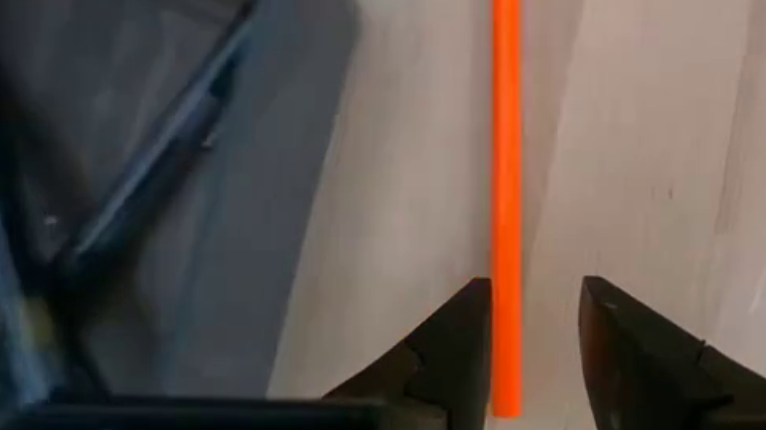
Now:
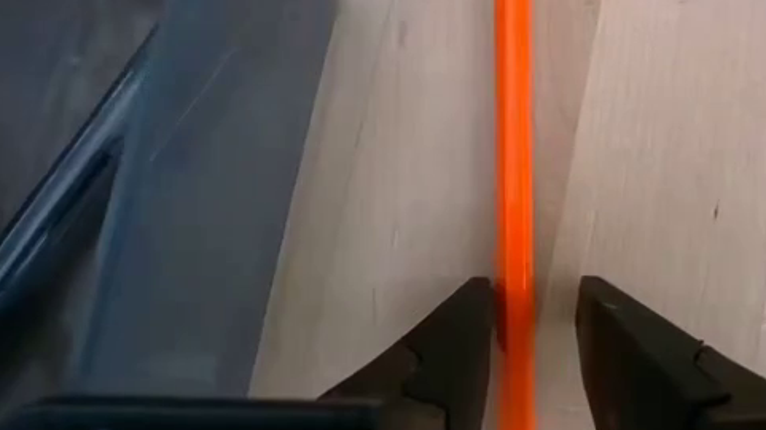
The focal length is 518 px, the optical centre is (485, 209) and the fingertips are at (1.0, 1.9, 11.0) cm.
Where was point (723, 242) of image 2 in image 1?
[676, 220]
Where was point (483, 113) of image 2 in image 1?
[481, 123]
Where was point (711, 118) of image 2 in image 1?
[665, 123]
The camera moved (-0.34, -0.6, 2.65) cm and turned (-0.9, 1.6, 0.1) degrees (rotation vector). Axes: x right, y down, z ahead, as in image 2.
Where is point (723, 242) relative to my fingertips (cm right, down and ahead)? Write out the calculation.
Same point in image 1: (676, 220)
Lens distortion: small
Corrected for the turn = (676, 220) rotated by (0.9, -1.6, -0.1) degrees = (660, 211)
Parallax in x = 660 - 723 = -63 px
Pixels from centre = 660 - 485 = 175 px
Depth = (focal length * move right - pixels from centre * move ahead) / parallax = (518 * (-0.34) - 175 * 2.65) / (-63) = (-176.12 - 463.75) / (-63) = -639.87 / (-63) = 10.2 cm
Right of the camera = (x - centre x) * depth / focal length = (723 - 485) * 10.2 / 518 = 4.7 cm
Down from the camera = (y - centre y) * depth / focal length = (242 - 209) * 10.2 / 518 = 0.6 cm
From the fingertips = (right, down, depth) - fingertips = (4.7, 0.6, 10.2) - (1.0, 1.9, 11.0) = (3.7, -1.3, -0.8) cm
Would closing now pinch that exact spot? maybe
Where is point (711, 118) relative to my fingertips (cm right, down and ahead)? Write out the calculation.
Same point in image 1: (665, 123)
Lens distortion: small
Corrected for the turn = (665, 123) rotated by (0.9, -1.6, -0.1) degrees = (649, 115)
Parallax in x = 649 - 711 = -62 px
Pixels from centre = 649 - 485 = 164 px
Depth = (focal length * move right - pixels from centre * move ahead) / parallax = (518 * (-0.34) - 164 * 2.65) / (-62) = (-176.12 - 434.6) / (-62) = -610.72 / (-62) = 9.9 cm
Right of the camera = (x - centre x) * depth / focal length = (711 - 485) * 9.9 / 518 = 4.3 cm
Down from the camera = (y - centre y) * depth / focal length = (118 - 209) * 9.9 / 518 = -1.7 cm
From the fingertips = (right, down, depth) - fingertips = (4.3, -1.7, 9.9) - (1.0, 1.9, 11.0) = (3.3, -3.6, -1.1) cm
Would closing now pinch that exact spot? no
